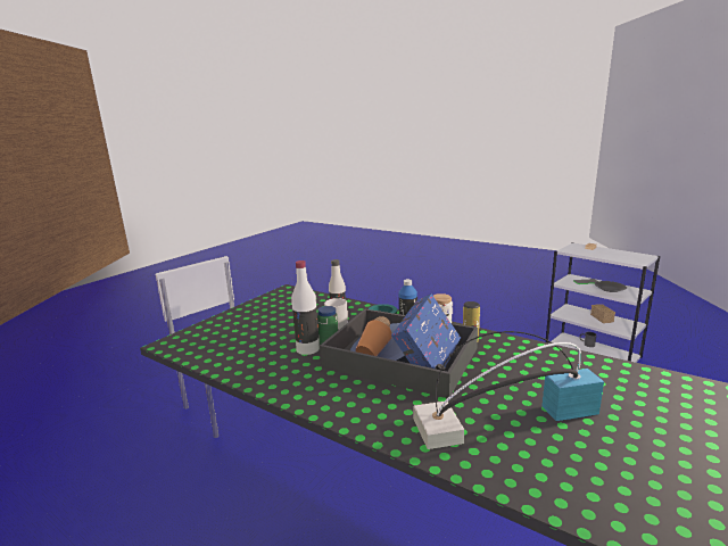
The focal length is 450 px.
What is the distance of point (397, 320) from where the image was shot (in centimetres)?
154.3

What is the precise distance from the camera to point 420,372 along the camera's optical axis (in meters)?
1.21

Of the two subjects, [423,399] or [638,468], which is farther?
[423,399]

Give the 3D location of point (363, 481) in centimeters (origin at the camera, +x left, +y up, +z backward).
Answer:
(0.3, -96.9, -209.6)

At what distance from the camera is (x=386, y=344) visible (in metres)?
1.40

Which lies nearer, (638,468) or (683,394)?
(638,468)

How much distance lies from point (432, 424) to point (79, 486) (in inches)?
78.03

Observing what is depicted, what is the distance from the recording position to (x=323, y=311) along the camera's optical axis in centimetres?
146.3

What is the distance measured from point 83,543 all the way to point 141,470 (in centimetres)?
40.5

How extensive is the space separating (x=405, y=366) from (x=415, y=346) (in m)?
0.06

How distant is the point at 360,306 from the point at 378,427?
0.76 metres

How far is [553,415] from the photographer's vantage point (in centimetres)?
110.0

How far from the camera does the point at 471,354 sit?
1.38 metres

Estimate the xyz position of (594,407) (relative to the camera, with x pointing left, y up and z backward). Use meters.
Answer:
(-0.561, -0.328, -1.100)

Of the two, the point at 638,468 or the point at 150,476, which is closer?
the point at 638,468

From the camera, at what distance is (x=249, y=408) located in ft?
8.75

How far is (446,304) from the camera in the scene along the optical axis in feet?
5.07

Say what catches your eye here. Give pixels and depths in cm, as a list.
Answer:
- bottle [406, 297]: 163.5 cm
- cup [374, 338]: 136.1 cm
- jar [327, 322]: 145.8 cm
